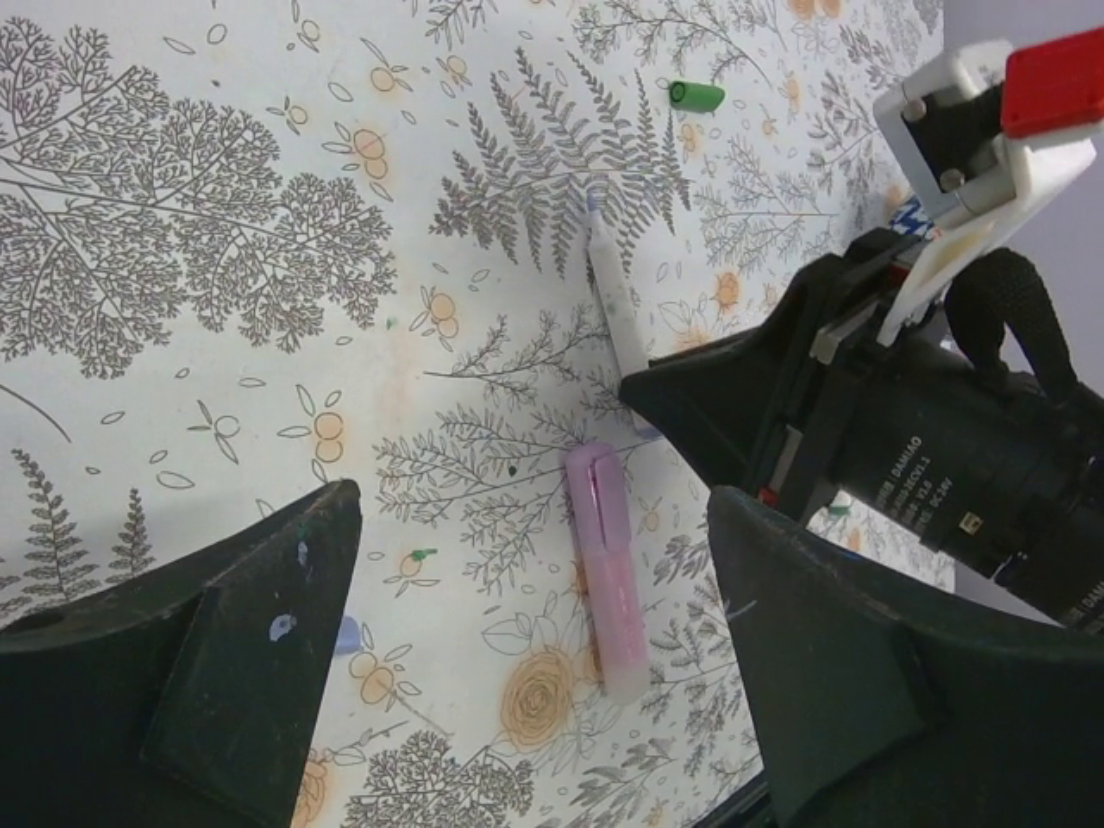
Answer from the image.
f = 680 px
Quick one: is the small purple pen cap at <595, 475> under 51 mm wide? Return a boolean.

True

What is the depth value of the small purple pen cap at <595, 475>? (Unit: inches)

11 in

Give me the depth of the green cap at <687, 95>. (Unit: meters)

0.33 m

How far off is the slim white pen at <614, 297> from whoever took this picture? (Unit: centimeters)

31 cm

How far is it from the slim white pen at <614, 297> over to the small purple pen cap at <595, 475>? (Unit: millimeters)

84 mm

